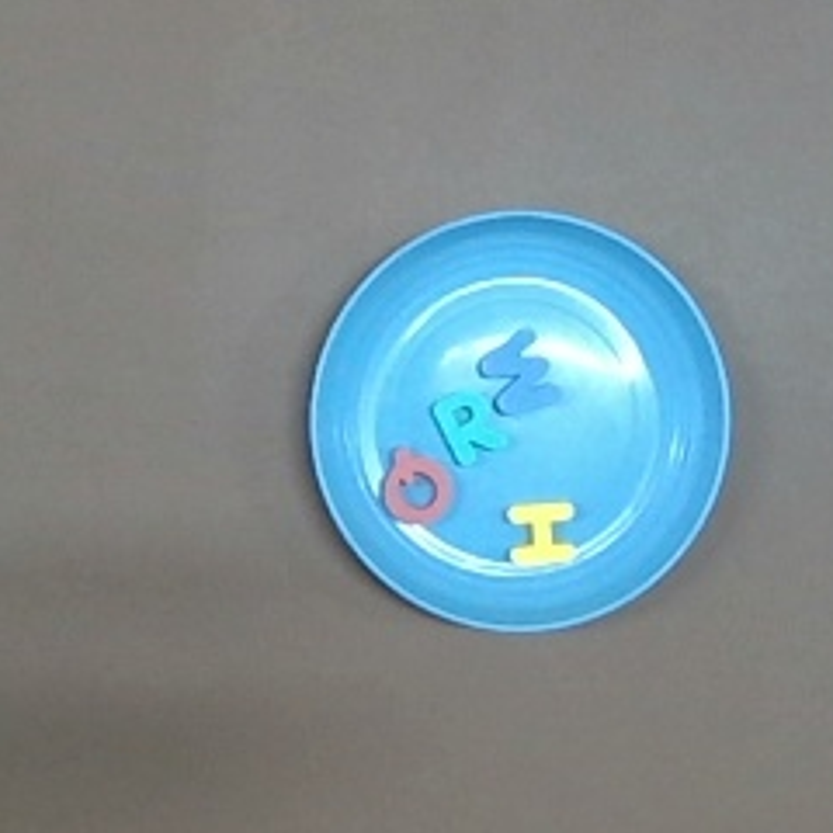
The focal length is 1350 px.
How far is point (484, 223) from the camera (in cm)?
62.7
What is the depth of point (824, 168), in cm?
65.0
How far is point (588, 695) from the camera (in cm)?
65.7
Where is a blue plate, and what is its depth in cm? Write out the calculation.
Position in the image: (518, 411)
Edges: (310, 421), (727, 421)
Span in pixels = 727 - 310 = 417 px
Actual span: about 19.6 cm
Distance = focal length * actual span / span in pixels = 1350 * 19.6 / 417 = 63.5 cm
